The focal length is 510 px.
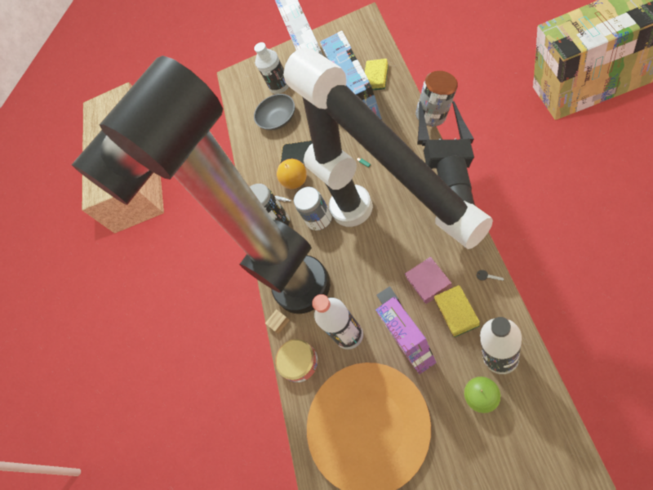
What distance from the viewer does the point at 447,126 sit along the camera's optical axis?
234.0 centimetres

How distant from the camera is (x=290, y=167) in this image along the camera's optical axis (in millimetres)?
1238

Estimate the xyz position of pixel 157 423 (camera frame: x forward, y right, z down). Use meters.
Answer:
(2.106, -0.706, 0.744)

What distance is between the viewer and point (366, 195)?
1.175 metres

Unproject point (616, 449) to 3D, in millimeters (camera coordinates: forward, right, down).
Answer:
(1596, 917, 646)

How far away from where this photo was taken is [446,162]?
3.437 ft

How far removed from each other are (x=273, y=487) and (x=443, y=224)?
52.38 inches

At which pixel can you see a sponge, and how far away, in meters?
(456, 311), 1.000 meters

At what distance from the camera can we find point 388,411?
0.975 metres

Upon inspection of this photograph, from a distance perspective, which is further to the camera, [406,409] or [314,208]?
[314,208]

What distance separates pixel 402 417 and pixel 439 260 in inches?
13.16

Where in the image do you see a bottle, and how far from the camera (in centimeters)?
(500, 345), 82.0 centimeters

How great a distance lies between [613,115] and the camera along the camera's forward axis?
211.5 centimetres

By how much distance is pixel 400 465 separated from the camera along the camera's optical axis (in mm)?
920

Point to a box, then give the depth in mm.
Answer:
(406, 335), 862 mm

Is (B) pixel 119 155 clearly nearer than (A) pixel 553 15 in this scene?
Yes

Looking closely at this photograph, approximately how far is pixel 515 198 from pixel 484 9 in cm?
114.6

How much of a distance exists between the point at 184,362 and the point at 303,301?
1293mm

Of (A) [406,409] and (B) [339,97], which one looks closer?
(B) [339,97]

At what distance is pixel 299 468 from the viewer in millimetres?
981

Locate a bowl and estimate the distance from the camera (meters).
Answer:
(274, 112), 1.429 meters
